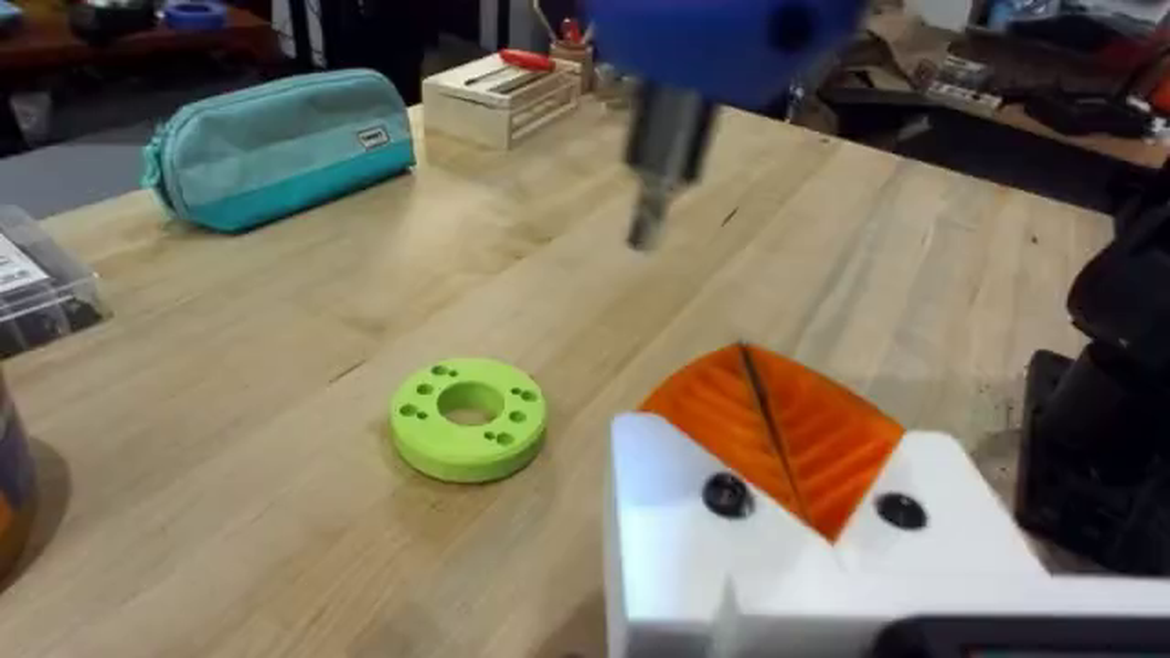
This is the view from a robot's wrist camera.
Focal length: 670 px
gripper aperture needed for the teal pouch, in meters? About 0.10 m.
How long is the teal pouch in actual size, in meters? About 0.22 m.
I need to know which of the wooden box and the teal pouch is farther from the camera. The wooden box.
